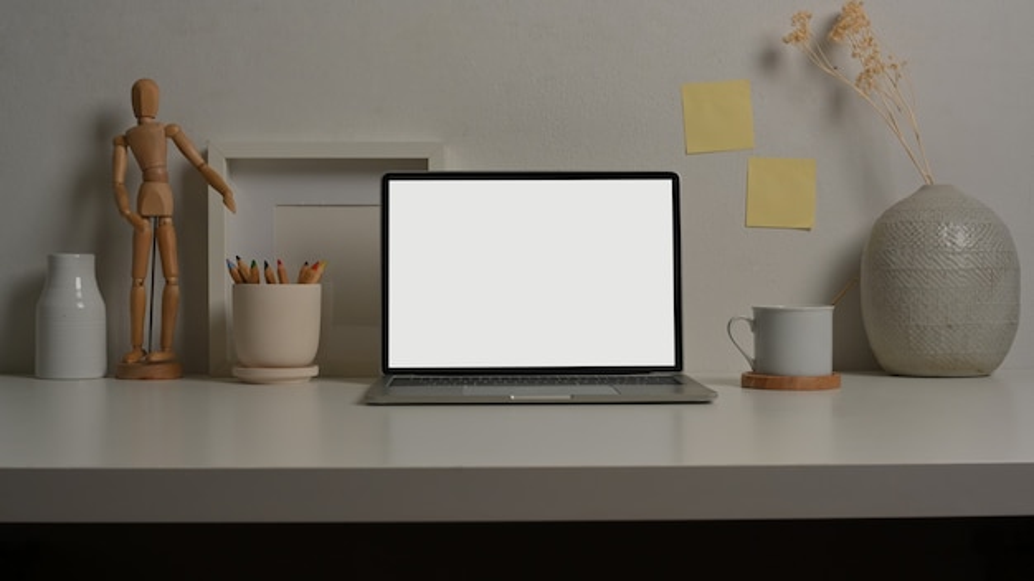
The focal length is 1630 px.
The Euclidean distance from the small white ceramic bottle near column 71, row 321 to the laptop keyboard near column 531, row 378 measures 0.50 metres.
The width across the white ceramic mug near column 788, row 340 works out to 0.07 metres.
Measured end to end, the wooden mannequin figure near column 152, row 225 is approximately 0.32 metres.
